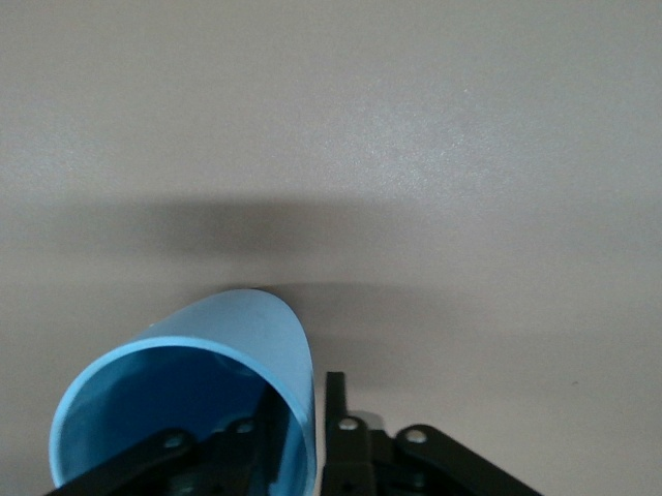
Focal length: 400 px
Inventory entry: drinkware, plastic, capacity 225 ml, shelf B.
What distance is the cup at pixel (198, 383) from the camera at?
7.8 inches
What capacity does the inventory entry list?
The entry lists a capacity of 225 ml.
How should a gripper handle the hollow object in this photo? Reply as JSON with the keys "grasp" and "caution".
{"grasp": "Close the fingers on the wall, with one inside the opening and one outside.", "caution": "Use light force so the wall doesn't bend or slip."}
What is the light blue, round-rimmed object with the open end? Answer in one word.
Cup
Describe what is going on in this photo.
A light blue plastic cup is at the lower left, with its open end facing the camera against a plain greyish surface. Two black gripper fingers with metal screws reach in from the bottom edge, one of them in the cup's opening and the other just outside it. Soft shadows fall across the surface.
